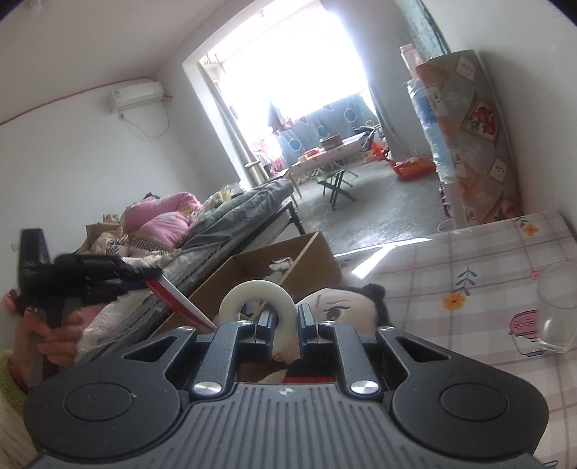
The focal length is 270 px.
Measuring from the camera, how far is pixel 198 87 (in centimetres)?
295.3

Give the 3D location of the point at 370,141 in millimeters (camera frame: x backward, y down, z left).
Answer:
(-3083, -1306, -1042)

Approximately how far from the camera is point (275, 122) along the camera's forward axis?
11.919 feet

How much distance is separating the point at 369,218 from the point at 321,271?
142.8 cm

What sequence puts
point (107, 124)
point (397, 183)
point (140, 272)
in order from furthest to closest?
point (107, 124), point (397, 183), point (140, 272)

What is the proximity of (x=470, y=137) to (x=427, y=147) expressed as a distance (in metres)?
1.850

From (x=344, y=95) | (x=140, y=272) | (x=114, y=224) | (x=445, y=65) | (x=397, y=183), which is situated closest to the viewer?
(x=140, y=272)

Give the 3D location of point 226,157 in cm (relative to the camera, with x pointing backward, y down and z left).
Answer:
(-322.6, -111.6, 76.9)

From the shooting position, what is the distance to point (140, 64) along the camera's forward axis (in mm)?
2504

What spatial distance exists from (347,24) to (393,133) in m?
1.172

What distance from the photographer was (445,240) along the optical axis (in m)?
0.453

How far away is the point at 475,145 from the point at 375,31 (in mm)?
2079

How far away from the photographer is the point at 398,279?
44.1 centimetres

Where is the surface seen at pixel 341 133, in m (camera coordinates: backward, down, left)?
(-3.675, -1.661, -0.797)

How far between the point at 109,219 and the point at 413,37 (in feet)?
8.325

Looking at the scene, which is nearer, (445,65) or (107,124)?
(445,65)

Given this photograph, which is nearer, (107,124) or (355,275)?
(355,275)

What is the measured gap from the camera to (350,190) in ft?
8.554

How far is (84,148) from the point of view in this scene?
2.224 meters

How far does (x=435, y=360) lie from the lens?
6.7 centimetres

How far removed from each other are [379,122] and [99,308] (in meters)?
2.550

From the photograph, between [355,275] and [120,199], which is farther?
[120,199]

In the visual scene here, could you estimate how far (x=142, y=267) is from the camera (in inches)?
10.36
